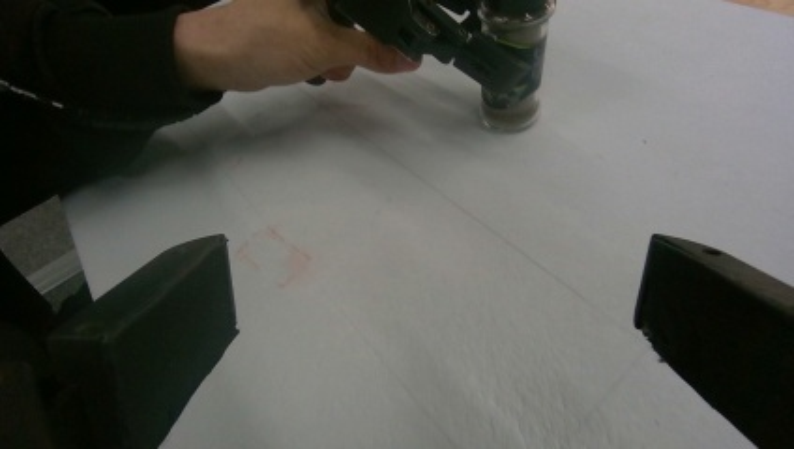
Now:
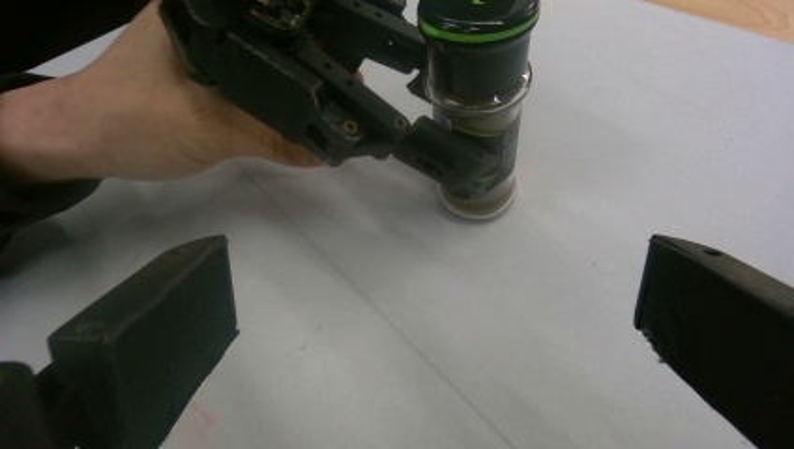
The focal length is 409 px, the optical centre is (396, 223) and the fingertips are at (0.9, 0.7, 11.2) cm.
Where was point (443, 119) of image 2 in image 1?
[490, 34]
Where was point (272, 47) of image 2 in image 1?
out of view
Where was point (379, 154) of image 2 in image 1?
[445, 58]
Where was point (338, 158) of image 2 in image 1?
[419, 52]
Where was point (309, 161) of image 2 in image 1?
[392, 65]
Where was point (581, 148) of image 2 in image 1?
[592, 83]
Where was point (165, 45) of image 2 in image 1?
out of view
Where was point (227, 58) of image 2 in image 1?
out of view
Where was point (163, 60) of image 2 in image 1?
out of view
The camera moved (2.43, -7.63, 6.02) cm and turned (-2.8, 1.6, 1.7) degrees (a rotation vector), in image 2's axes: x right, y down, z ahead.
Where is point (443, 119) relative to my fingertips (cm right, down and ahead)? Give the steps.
Match in image 1: (490, 34)
Lens distortion: small
With the camera's turn undone = (490, 34) rotated by (2.8, -1.6, -1.7) degrees = (474, 8)
Parallax in y = 8 - 119 = -111 px
Pixels from centre = 8 - 223 = -215 px
Depth = (focal length * move down - pixels from centre * move ahead) / parallax = (409 * (-7.63) - (-215) * 6.02) / (-111) = (-3120.67 - (-1294.3)) / (-111) = -1826.37 / (-111) = 16.5 cm
Right of the camera = (x - centre x) * depth / focal length = (443 - 396) * 16.5 / 409 = 1.9 cm
Down from the camera = (y - centre y) * depth / focal length = (119 - 223) * 16.5 / 409 = -4.2 cm
Offset = (right, down, depth) - fingertips = (1.9, -4.2, 16.5) - (0.9, 0.7, 11.2) = (1.0, -4.9, 5.3) cm
Between the fingers? no
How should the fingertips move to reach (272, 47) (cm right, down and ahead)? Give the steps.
Match in image 1: out of view, so can't triangulate
Depth: about 13.4 cm
Right of the camera = (x - centre x) * depth / focal length = (272 - 396) * 13.4 / 409 = -4.1 cm
Down from the camera = (y - centre y) * depth / focal length = (47 - 223) * 13.4 / 409 = -5.8 cm
Offset = (right, down, depth) - fingertips = (-4.1, -5.8, 13.4) - (0.9, 0.7, 11.2) = (-5.0, -6.5, 2.2) cm
Between the fingers? no
